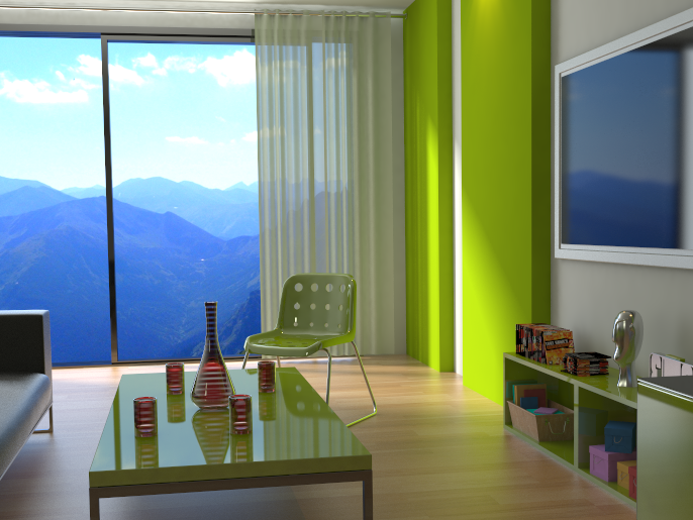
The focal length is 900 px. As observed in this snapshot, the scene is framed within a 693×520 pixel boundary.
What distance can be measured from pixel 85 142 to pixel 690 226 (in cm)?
1045

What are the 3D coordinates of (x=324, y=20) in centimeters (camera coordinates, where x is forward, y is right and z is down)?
(663, -16, -176)

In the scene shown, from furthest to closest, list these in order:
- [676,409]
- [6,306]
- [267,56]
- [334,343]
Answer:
[6,306]
[267,56]
[334,343]
[676,409]

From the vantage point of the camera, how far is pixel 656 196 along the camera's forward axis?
3.50 metres

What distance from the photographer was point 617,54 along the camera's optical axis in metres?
3.80

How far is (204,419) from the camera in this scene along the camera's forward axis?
312cm

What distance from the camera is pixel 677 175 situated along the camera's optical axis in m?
3.35

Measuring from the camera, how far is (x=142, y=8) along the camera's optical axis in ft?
21.0

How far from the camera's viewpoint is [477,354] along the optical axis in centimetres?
537

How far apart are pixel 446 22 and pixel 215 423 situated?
12.6ft

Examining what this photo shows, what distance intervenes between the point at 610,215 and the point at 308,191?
3156 mm

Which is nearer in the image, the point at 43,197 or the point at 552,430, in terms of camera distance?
the point at 552,430

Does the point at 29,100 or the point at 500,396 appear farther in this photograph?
the point at 29,100

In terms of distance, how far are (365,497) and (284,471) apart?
26 cm

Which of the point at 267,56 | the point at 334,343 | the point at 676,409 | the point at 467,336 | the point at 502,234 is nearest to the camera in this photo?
the point at 676,409

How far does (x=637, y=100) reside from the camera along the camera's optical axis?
11.9 feet

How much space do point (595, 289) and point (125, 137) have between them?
31.6 ft

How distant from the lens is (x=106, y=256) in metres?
12.5

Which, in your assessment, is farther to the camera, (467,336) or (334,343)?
(467,336)

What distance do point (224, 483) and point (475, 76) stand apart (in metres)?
3.44

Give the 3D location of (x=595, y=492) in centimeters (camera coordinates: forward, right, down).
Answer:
(337, 94, 88)

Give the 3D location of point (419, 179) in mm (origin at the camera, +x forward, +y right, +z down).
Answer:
(6534, 531, -585)

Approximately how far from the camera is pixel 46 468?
3.80 meters
